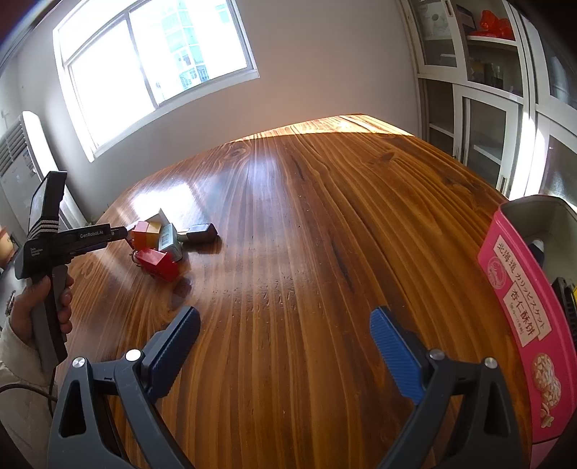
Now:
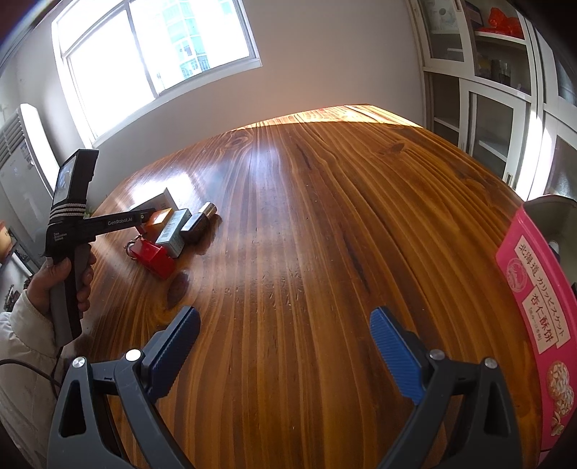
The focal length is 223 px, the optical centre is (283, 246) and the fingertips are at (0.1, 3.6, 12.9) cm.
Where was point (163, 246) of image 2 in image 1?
[167, 252]
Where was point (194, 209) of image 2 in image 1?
[195, 219]
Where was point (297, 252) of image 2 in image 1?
[289, 257]
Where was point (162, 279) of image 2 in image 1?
[167, 282]
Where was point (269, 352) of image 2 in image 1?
[263, 345]
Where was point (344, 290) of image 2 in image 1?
[330, 290]
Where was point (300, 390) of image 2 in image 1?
[290, 378]
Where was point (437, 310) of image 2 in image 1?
[417, 307]
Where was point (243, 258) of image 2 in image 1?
[241, 263]
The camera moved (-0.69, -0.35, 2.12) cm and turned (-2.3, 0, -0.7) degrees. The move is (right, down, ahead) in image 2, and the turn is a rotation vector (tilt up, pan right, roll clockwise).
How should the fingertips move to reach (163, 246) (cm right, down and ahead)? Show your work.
Same point in image 1: (167, 252)
Lens distortion: too large to triangulate
Depth: about 22.9 cm
Right of the camera: about -13.8 cm
Down from the camera: about -0.1 cm
From the fingertips = (right, down, depth) - fingertips = (-13.8, -0.1, 22.9) - (0.1, 3.6, 12.9) = (-13.9, -3.7, 10.0) cm
Between the fingers? no
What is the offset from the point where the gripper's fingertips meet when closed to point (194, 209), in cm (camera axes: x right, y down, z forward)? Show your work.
Same point in image 1: (195, 219)
Lens distortion: small
With the camera's turn undone = (195, 219) rotated by (2.3, 0, 0.7) degrees = (195, 209)
Parallax in x = 195 - 194 = 1 px, too small to triangulate
Depth: about 31.5 cm
Right of the camera: about -13.5 cm
Down from the camera: about -5.7 cm
From the fingertips = (right, down, depth) - fingertips = (-13.5, -5.7, 31.5) - (0.1, 3.6, 12.9) = (-13.6, -9.3, 18.6) cm
Between the fingers? no
